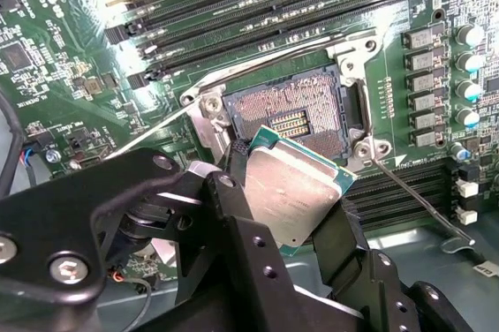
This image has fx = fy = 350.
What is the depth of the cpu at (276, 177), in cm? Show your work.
Real size ≈ 4.3 cm
Endpoints: (247, 153), (323, 217)
Size in the image = √((323 − 247)² + (217 − 153)²) = 99 px
Distance from the camera = focal length × real size / size in the image = 350 × 4.3 / 99 = 15.2 cm
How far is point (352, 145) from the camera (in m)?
0.194
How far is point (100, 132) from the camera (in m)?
0.192
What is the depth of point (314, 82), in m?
0.175
